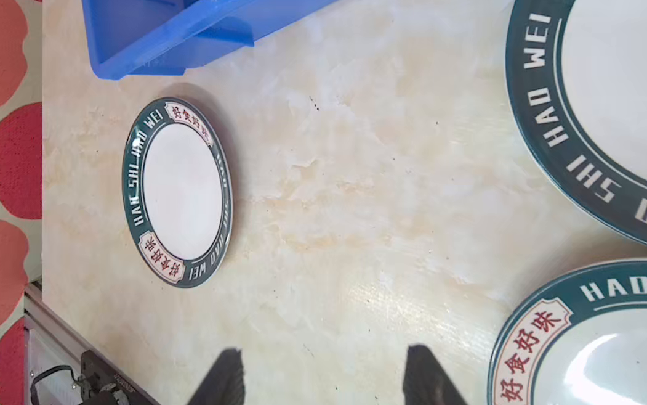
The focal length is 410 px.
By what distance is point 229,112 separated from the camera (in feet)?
1.254

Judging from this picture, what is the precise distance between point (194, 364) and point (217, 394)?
0.427 metres

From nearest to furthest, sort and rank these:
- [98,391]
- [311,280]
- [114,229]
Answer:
[311,280] < [114,229] < [98,391]

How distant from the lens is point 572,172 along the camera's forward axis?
21.9 cm

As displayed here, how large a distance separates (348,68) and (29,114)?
0.617 m

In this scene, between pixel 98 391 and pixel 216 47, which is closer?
pixel 216 47

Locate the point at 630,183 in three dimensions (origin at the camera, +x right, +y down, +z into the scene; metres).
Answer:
(0.155, -0.010, 0.210)

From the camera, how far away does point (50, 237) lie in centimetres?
64.9

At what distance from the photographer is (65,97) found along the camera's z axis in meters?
0.566

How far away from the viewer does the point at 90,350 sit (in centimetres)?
61.1

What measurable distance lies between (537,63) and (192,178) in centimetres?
32.2

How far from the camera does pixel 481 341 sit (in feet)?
0.921

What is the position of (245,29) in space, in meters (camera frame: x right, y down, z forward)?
(-0.060, -0.126, 0.303)

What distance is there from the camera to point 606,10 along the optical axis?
0.201m

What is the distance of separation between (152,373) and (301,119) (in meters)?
0.363

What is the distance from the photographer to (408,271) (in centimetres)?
30.2

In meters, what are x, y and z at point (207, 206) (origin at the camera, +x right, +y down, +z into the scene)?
(-0.113, 0.000, 0.411)

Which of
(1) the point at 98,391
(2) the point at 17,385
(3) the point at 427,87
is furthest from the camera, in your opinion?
(2) the point at 17,385

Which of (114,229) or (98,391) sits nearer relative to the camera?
(114,229)

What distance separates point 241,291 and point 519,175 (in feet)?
0.885

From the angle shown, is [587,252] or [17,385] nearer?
[587,252]

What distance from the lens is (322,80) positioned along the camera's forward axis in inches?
12.44

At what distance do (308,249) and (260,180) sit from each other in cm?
7.2
